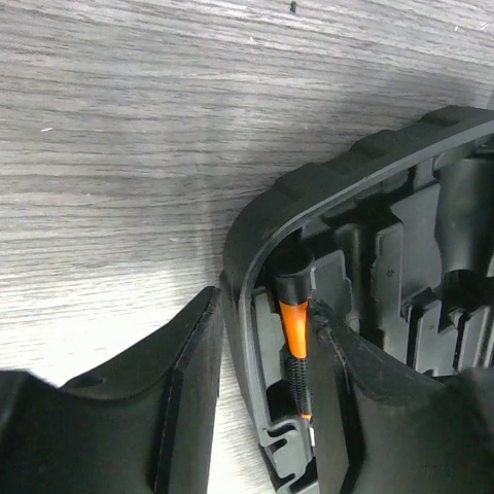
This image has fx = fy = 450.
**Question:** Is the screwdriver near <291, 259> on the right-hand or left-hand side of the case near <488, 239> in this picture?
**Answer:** left

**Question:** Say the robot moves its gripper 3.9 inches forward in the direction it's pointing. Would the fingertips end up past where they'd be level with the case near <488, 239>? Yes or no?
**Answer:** Yes.

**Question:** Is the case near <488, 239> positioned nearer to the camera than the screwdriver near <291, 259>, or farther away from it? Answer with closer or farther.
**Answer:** farther

